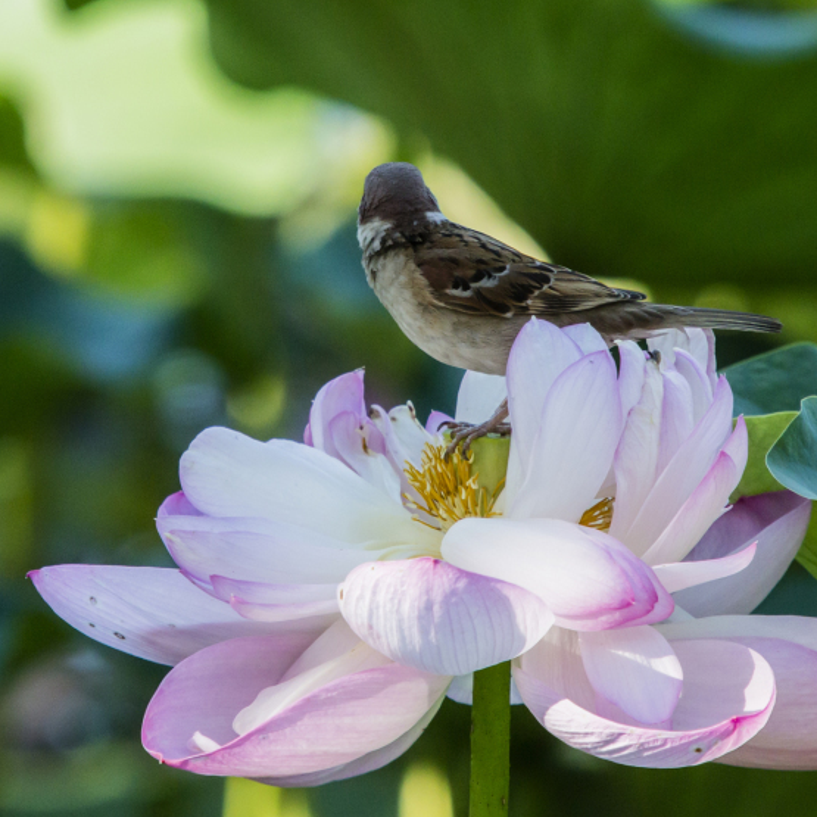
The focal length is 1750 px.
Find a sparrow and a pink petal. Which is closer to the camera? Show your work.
Sparrow: at (492, 286), depth ≈ 55.9 cm
Pink petal: at (292, 727), depth ≈ 47.0 cm
Depths: 47.0 < 55.9
Closer to the camera: pink petal
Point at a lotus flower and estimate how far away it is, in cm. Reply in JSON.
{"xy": [492, 585], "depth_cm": 46.7}
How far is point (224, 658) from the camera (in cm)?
51.4
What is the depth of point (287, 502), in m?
0.52
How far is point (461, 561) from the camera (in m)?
0.48
